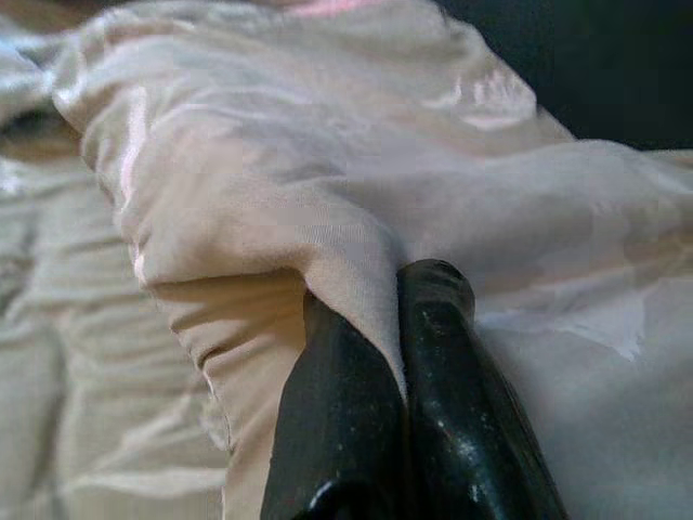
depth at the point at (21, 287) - 36 cm.
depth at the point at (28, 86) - 32 cm.
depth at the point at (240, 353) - 12 cm.
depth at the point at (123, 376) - 33 cm.
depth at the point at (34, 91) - 32 cm.
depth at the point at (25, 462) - 29 cm.
